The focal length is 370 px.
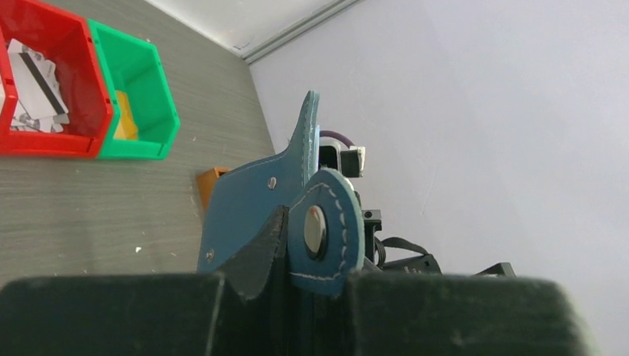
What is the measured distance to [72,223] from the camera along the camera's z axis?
1.451 ft

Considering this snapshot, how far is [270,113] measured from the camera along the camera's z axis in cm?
106.8

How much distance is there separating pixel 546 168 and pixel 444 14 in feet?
1.421

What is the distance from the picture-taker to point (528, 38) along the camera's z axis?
2.725 feet

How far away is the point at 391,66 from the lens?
944mm

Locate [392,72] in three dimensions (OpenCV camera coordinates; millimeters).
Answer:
(198, -269, 942)

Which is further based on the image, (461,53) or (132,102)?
(461,53)

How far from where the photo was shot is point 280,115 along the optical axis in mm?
1054

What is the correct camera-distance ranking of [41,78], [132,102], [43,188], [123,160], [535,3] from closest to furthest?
[43,188] → [41,78] → [123,160] → [132,102] → [535,3]

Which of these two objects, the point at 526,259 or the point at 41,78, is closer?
the point at 41,78

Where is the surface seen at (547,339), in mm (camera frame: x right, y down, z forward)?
(19, 13, 31)

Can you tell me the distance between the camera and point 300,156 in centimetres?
13.1

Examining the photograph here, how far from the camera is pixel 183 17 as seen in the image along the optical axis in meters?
0.847

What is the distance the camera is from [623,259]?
0.735 metres

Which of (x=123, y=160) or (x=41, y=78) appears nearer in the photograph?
(x=41, y=78)

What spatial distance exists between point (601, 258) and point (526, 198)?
17.4 centimetres

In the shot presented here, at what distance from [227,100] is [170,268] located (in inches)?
18.81

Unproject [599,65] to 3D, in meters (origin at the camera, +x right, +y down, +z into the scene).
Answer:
(0.594, -0.235, 0.776)

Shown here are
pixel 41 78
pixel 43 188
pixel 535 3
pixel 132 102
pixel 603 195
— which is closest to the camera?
pixel 43 188

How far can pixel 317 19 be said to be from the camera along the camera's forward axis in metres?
1.017

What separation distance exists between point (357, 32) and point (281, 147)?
14.80 inches

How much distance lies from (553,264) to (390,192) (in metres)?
0.367

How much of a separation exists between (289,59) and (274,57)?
54mm
